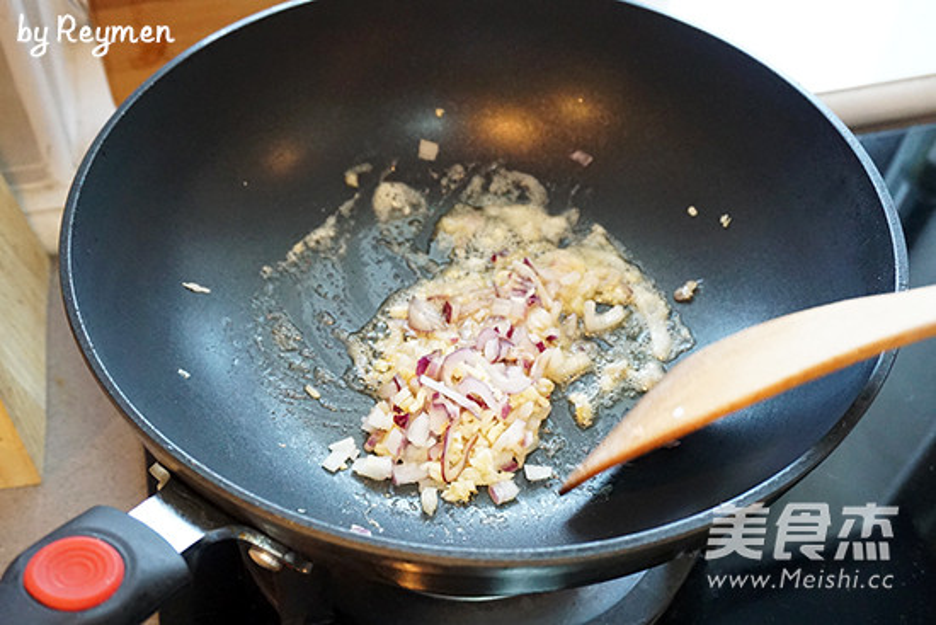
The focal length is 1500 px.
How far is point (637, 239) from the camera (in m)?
0.745
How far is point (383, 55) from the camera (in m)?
0.747
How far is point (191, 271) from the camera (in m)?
0.689
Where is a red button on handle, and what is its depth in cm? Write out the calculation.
Position in the image: (74, 573)
Edge pixels: (22, 581), (123, 566)
Size in the image = sqrt((123 - 22)^2 + (581 - 566)^2) = 102 px
Real size: about 3.5 cm
Distance from the camera = focal length * real size / size in the image = 1500 * 3.5 / 102 = 51.5 cm
